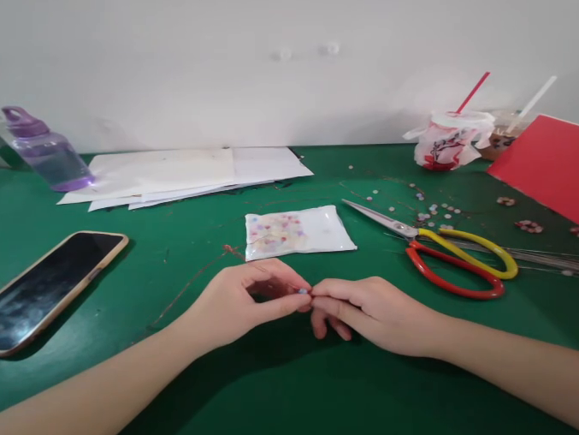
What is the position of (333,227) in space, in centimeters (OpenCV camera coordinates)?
(6.3, 1.5, 38.8)

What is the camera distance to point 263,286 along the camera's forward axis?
29.0cm

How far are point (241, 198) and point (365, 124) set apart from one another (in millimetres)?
353

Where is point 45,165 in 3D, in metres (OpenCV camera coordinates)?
(-0.409, -0.114, 0.435)

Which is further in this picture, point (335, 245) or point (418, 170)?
point (418, 170)

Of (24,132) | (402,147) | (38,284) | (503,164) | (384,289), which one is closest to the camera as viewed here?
(384,289)

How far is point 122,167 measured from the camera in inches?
20.35

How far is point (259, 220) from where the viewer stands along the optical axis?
40.1 centimetres

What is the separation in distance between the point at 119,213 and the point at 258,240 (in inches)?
9.25

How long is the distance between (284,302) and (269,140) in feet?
1.548

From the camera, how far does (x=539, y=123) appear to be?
41.0 cm

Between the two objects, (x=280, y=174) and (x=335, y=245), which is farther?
(x=280, y=174)

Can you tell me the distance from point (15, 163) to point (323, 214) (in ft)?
2.128

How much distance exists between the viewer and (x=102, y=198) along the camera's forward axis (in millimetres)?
452

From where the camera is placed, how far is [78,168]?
18.10 inches

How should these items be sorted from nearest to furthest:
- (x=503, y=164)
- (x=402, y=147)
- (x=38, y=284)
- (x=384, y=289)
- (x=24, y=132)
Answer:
(x=384, y=289)
(x=38, y=284)
(x=24, y=132)
(x=503, y=164)
(x=402, y=147)

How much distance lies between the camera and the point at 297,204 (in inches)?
16.89

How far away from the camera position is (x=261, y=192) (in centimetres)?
46.1

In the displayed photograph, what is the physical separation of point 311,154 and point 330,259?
332 millimetres

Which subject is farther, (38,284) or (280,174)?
(280,174)

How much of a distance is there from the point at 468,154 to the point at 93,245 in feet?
2.178

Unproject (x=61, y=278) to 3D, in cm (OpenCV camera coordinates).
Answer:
(-25.7, 8.8, 32.2)

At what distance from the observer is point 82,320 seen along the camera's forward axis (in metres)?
0.298
